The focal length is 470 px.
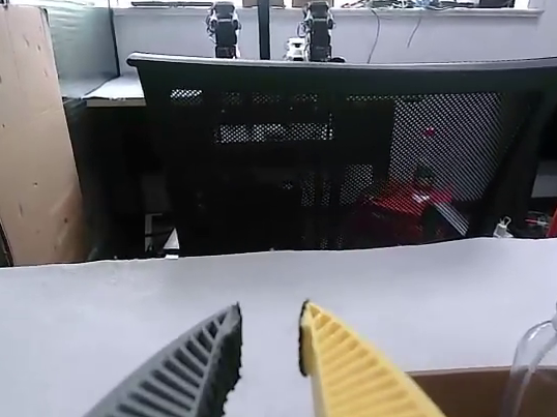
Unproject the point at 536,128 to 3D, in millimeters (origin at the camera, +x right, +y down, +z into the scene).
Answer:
(314, -97, 572)

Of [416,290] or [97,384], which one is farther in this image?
[416,290]

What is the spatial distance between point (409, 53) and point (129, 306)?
2301 mm

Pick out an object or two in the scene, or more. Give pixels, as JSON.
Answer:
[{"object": "black mesh chair", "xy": [359, 151]}]

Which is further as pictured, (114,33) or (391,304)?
(114,33)

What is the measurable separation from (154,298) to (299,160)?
285 millimetres

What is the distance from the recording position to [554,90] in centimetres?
54.2

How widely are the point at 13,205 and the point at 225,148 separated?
898 mm

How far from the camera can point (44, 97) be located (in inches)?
57.16

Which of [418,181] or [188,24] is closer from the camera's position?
[418,181]

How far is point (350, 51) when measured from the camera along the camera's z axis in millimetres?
2396

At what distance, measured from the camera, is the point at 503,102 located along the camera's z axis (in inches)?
22.20

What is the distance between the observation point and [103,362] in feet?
1.131

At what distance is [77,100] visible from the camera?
5.878ft

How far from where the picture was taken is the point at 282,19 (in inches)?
91.63

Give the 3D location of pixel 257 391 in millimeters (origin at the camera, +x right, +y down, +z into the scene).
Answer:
(-14, 123, 311)

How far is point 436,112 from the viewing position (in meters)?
0.577

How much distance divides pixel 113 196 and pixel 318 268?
1838 mm
